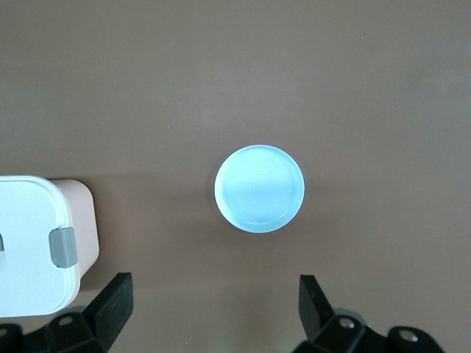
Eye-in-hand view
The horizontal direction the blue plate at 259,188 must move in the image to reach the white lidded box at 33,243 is left.
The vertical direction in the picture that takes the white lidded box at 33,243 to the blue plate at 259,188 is up.
